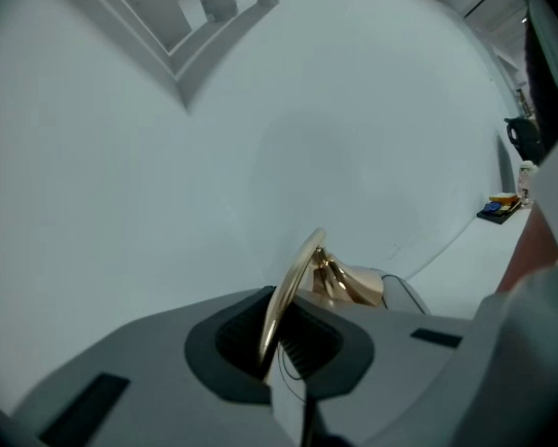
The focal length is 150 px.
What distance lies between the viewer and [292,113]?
0.379 m

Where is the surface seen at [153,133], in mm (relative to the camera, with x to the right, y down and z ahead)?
(-208, -147, 187)

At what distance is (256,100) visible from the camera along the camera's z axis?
36.9 cm

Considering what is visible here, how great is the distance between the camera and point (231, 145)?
38.8cm

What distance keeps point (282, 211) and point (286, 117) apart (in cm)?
26.8

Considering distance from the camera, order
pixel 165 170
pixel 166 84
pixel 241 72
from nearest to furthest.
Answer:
pixel 165 170, pixel 166 84, pixel 241 72

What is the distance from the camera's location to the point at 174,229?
22.7 cm

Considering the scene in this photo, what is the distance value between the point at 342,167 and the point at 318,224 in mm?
174

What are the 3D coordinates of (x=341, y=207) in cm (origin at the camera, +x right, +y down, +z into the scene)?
(17.6, -4.3, 42.2)

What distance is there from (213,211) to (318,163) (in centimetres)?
30.4

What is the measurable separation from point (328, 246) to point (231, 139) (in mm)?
414

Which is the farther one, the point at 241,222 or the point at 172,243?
the point at 241,222

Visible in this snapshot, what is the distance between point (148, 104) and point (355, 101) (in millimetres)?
542

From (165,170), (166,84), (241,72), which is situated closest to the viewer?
(165,170)

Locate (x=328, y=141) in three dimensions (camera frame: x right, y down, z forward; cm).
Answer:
(14.3, -22.9, 39.3)

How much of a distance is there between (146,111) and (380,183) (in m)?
0.587

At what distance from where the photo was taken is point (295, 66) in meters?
0.351

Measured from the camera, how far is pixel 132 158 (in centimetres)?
13.7

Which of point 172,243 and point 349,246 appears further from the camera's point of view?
point 349,246

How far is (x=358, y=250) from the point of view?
17.42 inches

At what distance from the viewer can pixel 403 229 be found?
43.7 cm

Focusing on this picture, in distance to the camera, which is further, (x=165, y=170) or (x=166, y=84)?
(x=166, y=84)

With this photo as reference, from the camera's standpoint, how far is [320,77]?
359 millimetres
